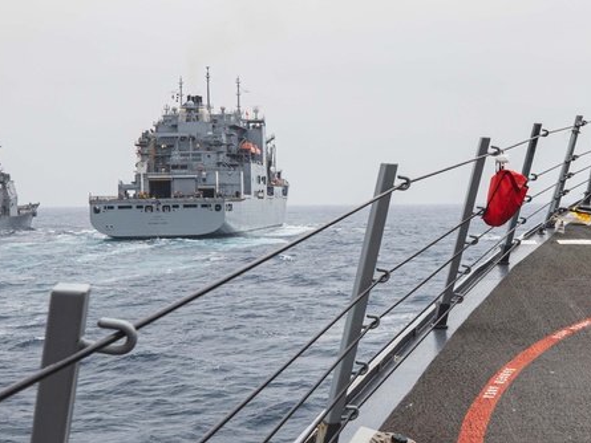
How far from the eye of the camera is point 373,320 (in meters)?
3.96

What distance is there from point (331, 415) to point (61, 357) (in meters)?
2.33

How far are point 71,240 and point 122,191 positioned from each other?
18.3ft

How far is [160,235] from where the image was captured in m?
70.8

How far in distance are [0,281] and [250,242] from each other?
24.7m

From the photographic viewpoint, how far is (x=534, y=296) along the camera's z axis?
7451mm

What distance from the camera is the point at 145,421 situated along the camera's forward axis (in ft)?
53.9

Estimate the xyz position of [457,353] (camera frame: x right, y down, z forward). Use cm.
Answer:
(95, 78, 560)

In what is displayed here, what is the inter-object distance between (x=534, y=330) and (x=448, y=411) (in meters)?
1.99

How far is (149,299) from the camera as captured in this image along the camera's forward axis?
112 ft

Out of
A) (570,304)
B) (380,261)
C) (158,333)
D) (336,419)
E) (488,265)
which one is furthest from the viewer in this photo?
(380,261)

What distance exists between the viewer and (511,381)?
16.4ft

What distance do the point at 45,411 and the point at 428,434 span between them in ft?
8.59

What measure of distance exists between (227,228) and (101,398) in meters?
53.0

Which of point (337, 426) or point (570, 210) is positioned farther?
point (570, 210)

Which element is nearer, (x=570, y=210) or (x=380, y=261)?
(x=570, y=210)

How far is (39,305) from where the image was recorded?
37.2m

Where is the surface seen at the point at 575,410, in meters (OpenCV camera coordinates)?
(1.32, 0.90, 4.46)

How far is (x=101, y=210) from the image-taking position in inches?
2794

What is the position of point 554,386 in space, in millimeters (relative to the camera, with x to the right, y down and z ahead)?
(1337, 862, 4890)

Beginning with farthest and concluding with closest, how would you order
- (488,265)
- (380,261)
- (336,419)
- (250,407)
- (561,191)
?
(380,261) > (250,407) > (561,191) > (488,265) > (336,419)

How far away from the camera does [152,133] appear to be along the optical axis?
77435mm

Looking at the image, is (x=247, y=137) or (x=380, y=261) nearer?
(x=380, y=261)
